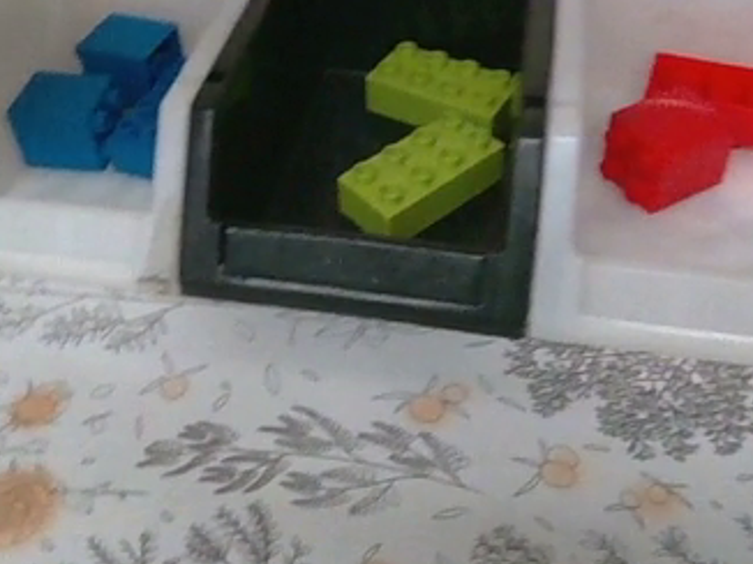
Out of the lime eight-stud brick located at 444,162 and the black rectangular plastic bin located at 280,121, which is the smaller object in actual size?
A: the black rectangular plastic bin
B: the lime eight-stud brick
B
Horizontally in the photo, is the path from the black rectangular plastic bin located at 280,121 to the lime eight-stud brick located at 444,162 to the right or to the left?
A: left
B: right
B
